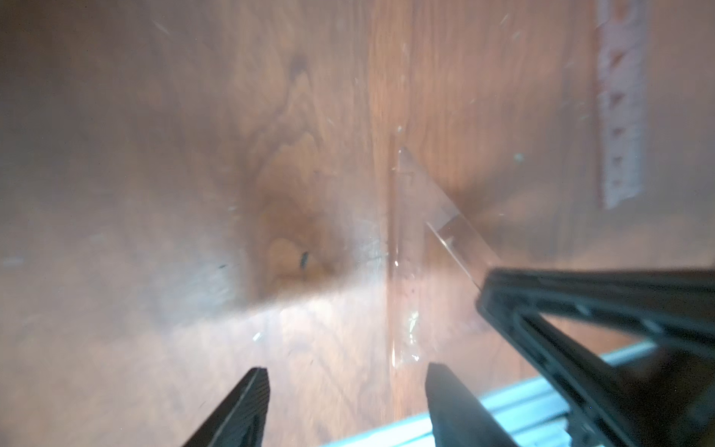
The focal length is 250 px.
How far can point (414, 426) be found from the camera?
186 mm

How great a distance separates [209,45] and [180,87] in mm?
21

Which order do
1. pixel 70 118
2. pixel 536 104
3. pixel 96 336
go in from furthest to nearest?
pixel 536 104
pixel 96 336
pixel 70 118

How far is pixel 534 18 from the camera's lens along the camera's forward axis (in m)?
0.137

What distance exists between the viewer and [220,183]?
11.9cm

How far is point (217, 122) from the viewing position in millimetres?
113

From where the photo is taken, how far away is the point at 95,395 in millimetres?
128

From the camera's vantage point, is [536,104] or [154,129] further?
[536,104]

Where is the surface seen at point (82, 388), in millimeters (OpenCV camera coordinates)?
(-141, 79, 125)

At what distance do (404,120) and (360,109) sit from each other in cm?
2.4

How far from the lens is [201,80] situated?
0.356 ft

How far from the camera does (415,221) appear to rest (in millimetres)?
148

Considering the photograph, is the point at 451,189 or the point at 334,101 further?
the point at 451,189

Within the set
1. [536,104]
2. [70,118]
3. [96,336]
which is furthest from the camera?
[536,104]

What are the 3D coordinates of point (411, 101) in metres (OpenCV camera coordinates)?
(0.027, -0.058, 0.132)

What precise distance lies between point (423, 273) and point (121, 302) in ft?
0.525

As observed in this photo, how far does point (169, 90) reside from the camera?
10.7cm

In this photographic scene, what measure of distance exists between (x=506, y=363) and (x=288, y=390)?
6.30 inches

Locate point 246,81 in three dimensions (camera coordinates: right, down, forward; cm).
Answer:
(-5.0, -5.9, 11.3)

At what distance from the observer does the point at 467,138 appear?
0.144 m

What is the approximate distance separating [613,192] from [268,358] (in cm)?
24.8

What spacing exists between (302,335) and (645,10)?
10.35 inches
